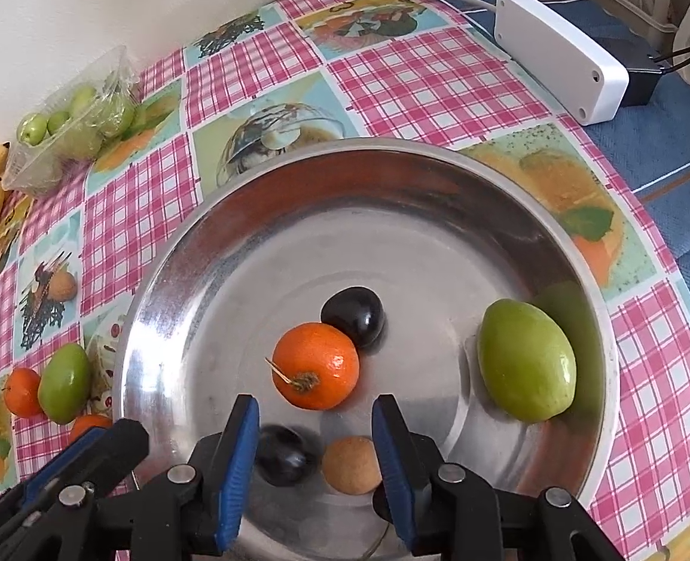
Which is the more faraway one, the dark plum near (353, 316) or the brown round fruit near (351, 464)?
dark plum
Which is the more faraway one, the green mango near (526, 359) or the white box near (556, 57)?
white box
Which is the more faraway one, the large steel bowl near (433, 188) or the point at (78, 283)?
point at (78, 283)
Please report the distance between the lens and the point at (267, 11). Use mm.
331
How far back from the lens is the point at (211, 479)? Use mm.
71
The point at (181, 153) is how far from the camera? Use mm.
261
